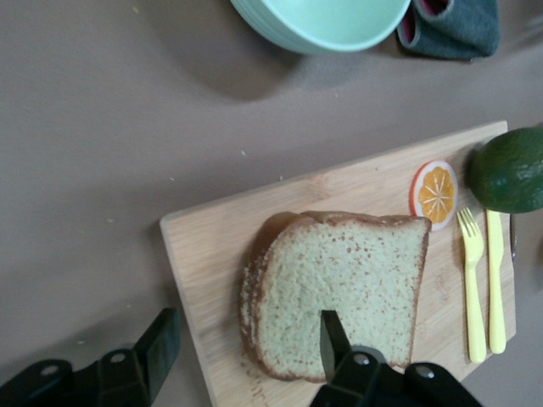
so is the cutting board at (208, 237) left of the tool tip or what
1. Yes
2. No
1
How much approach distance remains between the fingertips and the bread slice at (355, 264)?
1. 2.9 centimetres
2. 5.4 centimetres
2
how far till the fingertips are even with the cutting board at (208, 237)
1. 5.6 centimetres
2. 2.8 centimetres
2
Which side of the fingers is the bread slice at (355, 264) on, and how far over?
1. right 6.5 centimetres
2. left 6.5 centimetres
1
